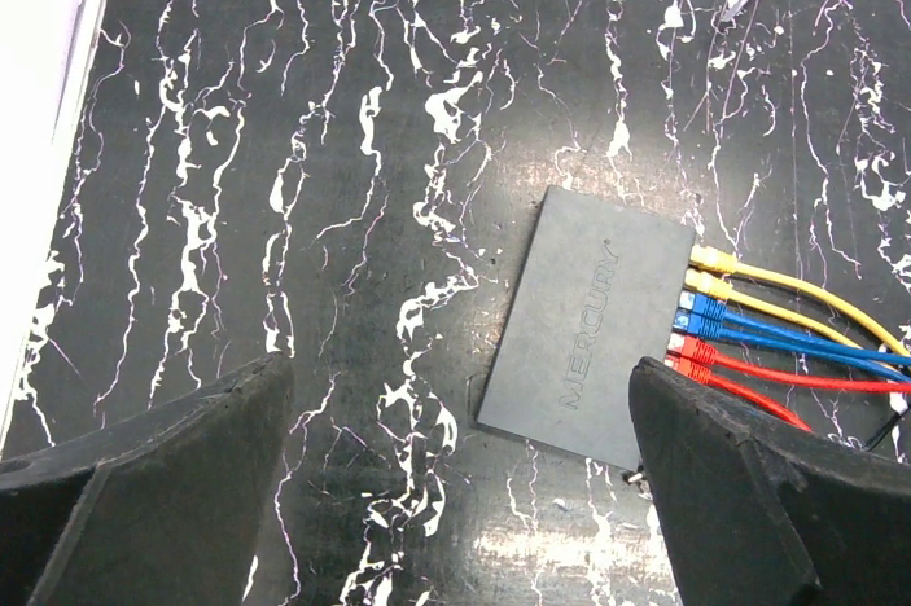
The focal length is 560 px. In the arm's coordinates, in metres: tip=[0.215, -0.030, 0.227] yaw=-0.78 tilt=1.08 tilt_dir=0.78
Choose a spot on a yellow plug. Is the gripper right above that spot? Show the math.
Yellow plug: at (710, 259)
Spot straight below the gripper: (455, 396)
Error right in the image ≈ 0.165 m
Error up in the image ≈ 0.087 m
Image right, in the arm's axes = (cos(yaw), sin(yaw)) = (cos(-0.78), sin(-0.78)) = (0.711, -0.703)
Image up, in the arm's axes = (-sin(yaw), cos(yaw)) = (0.703, 0.711)
Move = error right × image right + error up × image up = 0.165 × (0.711, -0.703) + 0.087 × (0.703, 0.711) = (0.178, -0.054) m
New position = tip + move = (0.215, -0.030) + (0.178, -0.054) = (0.393, -0.084) m
Distance to move = √(0.178² + (-0.054)²) = 0.186 m
Lined up (within 0.02 m)? 0.186 ≥ 0.02, so no
